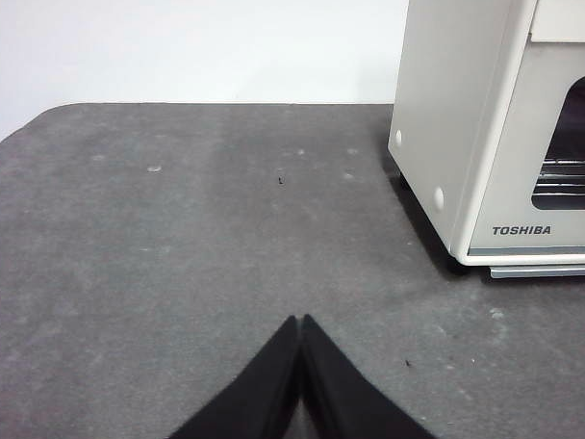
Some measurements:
Q1. Pixel <278, 429> is how far from the camera (centimetres)? Just the number.
A1. 8.7

Q2. camera to pixel <21, 18> distance pls
In centimetres, please. Just the number.
A2. 62.8

Q3. From where this photo was taken, how far away is pixel <295, 150> (centimetres)? Just the number.
A3. 54.8

